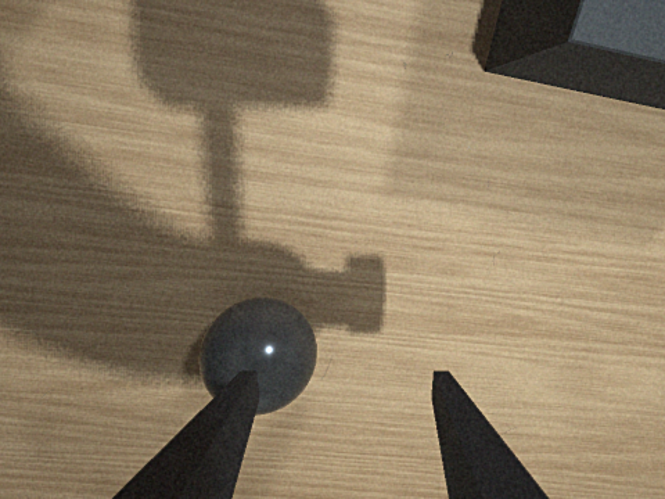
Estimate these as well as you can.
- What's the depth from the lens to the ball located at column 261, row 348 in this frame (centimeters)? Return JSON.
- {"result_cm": 19.4}
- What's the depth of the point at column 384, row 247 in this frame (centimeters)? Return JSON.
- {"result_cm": 23.5}
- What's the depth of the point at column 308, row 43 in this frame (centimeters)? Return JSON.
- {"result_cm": 19.9}
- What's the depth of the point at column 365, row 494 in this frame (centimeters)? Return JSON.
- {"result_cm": 30.7}
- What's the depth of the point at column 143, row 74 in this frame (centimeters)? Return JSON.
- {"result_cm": 20.9}
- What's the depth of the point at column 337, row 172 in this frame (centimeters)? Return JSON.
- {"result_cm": 22.1}
